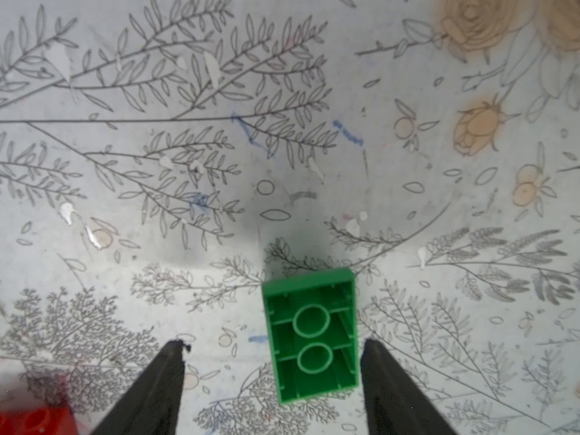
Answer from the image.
Question: How far apart are the fingertips and the loose green brick at x=310, y=336, in centimetres?
Answer: ~1.7 cm

